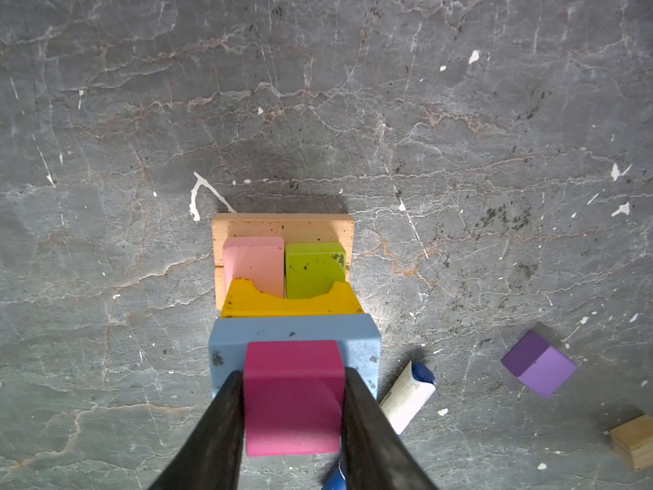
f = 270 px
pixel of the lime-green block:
(315, 270)
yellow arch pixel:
(283, 304)
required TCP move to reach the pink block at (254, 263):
1 inch left, 1 inch up, 2 inches forward.
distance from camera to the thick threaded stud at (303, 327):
Thick threaded stud not found.
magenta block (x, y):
(292, 407)
